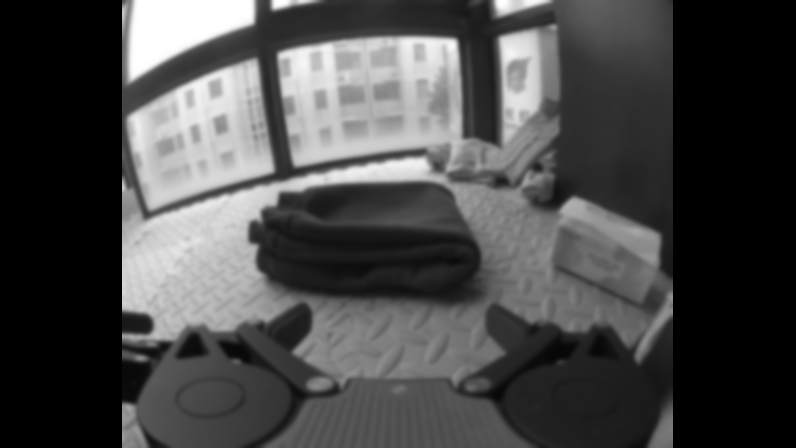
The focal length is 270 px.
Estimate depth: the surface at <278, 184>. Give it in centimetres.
It's about 69.5 centimeters away.
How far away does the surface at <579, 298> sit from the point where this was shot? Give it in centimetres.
It's roughly 20.8 centimeters from the lens.
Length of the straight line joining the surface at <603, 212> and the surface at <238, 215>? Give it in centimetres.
I'd say 63.3 centimeters.
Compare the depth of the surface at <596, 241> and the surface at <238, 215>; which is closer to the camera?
The surface at <596, 241> is in front.
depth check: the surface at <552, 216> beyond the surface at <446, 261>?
Yes
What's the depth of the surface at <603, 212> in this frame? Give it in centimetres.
Close to 21.3 centimeters.
